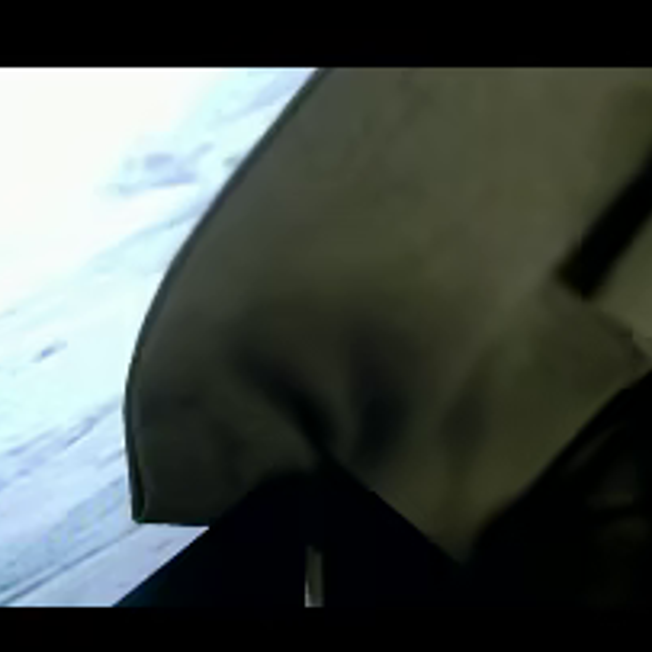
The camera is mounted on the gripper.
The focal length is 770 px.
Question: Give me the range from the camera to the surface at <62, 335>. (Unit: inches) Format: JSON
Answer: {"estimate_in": 6.3}

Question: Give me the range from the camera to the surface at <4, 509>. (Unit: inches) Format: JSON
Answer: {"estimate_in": 6.7}

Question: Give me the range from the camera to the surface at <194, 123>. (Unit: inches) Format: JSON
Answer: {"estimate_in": 6.3}

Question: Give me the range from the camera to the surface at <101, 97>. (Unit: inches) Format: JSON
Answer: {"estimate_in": 5.8}

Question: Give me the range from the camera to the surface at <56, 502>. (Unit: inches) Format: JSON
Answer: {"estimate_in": 6.9}

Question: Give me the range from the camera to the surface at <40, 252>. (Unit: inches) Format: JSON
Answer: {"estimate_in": 5.9}

